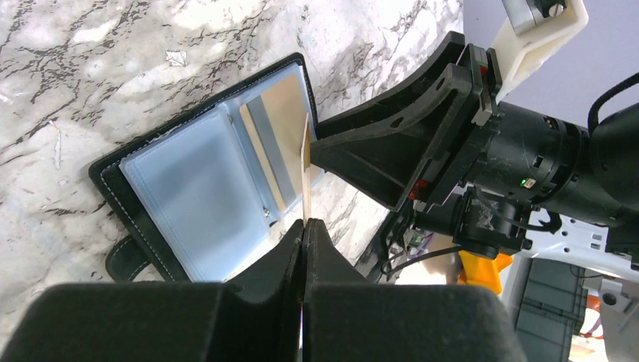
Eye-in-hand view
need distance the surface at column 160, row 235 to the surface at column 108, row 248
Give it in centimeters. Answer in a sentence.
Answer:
The Euclidean distance from the surface at column 160, row 235 to the surface at column 108, row 248 measures 2.4 cm.
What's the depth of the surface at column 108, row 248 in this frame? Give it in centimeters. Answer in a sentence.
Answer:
The range from the camera to the surface at column 108, row 248 is 15.9 cm.
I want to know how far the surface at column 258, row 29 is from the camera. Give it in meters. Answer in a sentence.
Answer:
The camera is separated from the surface at column 258, row 29 by 0.206 m.
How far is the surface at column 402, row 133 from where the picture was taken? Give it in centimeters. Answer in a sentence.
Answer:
From the viewpoint of this photo, the surface at column 402, row 133 is 19.5 cm away.
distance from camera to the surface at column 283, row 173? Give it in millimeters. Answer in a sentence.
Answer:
In camera coordinates, the surface at column 283, row 173 has a depth of 243 mm.
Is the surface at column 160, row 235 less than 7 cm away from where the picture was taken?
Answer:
no
